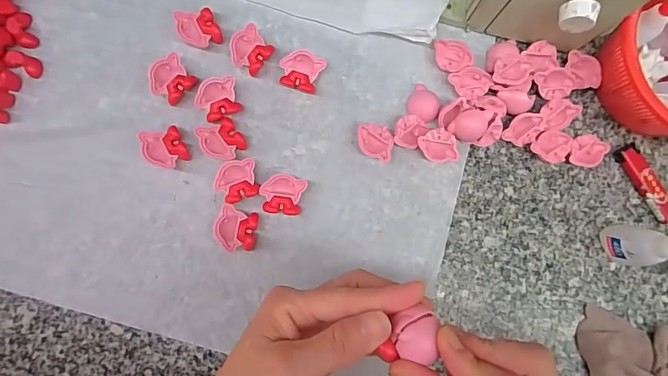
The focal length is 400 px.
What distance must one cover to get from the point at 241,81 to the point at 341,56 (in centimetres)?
9.2

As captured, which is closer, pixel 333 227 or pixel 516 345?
pixel 516 345

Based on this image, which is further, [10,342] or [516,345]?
[10,342]

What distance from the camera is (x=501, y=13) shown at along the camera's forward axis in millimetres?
333

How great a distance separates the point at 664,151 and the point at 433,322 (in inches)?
12.57

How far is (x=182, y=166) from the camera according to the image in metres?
0.340

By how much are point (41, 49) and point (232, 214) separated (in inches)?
8.75

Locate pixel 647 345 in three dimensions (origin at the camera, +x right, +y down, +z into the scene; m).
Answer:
(0.269, 0.136, 0.342)

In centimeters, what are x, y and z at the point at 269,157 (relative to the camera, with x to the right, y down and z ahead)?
(-5.7, -2.7, 34.9)

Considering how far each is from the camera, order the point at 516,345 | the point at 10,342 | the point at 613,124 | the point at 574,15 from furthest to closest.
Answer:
the point at 613,124 → the point at 10,342 → the point at 574,15 → the point at 516,345

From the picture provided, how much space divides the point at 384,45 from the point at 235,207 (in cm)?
19.7

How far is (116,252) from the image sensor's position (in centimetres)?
33.2

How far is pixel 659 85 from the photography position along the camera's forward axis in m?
0.355

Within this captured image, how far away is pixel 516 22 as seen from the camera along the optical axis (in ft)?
1.133

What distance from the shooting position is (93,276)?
0.330 meters

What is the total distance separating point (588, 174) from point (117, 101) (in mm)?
424

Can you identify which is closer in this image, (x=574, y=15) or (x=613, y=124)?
(x=574, y=15)

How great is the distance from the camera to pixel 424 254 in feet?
1.137

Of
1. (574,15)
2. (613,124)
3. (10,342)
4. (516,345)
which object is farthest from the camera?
(613,124)

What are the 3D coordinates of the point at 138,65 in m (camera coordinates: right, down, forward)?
(-0.171, -0.107, 0.349)

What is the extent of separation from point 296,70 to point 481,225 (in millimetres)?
212

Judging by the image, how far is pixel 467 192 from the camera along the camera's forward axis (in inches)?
13.99

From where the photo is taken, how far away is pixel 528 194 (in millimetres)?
358
